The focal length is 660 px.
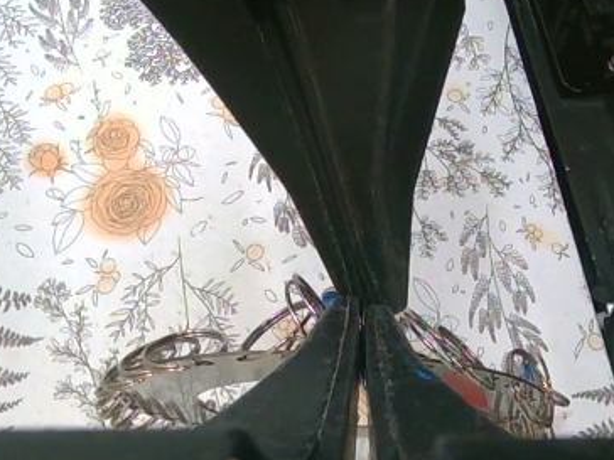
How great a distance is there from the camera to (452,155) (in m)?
0.365

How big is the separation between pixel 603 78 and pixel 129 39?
0.286m

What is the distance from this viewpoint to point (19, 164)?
382mm

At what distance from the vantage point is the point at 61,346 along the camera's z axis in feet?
1.099

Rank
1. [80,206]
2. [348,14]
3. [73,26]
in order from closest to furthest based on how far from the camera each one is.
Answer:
[348,14]
[80,206]
[73,26]

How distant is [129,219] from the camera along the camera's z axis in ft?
1.188

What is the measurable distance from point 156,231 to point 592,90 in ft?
0.854

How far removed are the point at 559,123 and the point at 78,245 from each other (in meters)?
0.274

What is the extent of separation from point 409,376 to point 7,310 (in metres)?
0.298

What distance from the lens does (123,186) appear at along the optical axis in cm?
37.1

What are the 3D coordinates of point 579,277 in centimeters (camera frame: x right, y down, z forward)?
(14.0, 2.4, 32.9)

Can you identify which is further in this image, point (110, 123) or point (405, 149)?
point (110, 123)

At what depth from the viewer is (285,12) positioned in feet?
0.355

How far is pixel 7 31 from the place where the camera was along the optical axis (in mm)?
423

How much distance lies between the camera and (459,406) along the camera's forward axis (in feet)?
0.278

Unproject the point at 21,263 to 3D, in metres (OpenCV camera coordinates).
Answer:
(-0.147, 0.018, 0.356)

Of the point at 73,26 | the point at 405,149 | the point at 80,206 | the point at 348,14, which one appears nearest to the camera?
the point at 348,14

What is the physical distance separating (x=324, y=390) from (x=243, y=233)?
0.264 meters

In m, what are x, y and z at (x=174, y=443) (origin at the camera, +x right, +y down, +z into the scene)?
(-0.007, 0.012, 0.038)

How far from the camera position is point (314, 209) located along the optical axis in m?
0.134

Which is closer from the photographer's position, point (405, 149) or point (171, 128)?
point (405, 149)

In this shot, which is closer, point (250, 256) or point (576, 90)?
point (250, 256)

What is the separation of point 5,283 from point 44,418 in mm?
75
